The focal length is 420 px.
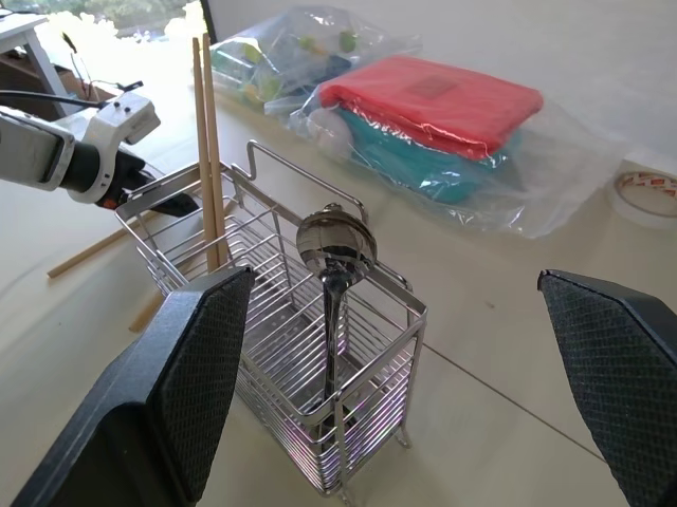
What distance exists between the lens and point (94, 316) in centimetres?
39.9

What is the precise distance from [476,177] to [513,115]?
105 mm

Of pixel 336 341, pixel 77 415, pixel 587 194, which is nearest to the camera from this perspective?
pixel 77 415

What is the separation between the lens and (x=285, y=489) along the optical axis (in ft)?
0.916

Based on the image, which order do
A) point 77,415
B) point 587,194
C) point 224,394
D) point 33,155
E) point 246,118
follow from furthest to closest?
point 246,118 > point 587,194 > point 33,155 > point 224,394 > point 77,415

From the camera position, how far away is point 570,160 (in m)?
0.491

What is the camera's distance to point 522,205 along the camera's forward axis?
442 mm

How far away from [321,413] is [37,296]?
1.247 feet

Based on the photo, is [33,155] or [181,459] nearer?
[181,459]

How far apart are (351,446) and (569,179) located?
402 mm

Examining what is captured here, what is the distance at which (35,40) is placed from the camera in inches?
48.69

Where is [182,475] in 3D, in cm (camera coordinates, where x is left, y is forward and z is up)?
(2.3, 6.3, -3.4)

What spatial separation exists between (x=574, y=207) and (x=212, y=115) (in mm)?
390

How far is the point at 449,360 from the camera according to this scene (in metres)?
0.343

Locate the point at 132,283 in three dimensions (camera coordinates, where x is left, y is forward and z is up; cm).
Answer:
(20.5, 42.6, -3.1)

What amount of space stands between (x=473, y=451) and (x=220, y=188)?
0.269 meters

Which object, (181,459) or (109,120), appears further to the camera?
(109,120)

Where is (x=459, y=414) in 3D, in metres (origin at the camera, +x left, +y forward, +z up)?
(-0.095, 0.311, -0.121)

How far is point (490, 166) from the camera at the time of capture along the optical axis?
0.444 m

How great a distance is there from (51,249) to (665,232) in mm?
672

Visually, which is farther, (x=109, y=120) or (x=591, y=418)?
(x=109, y=120)

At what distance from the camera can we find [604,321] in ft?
0.249

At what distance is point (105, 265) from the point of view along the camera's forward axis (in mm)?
447
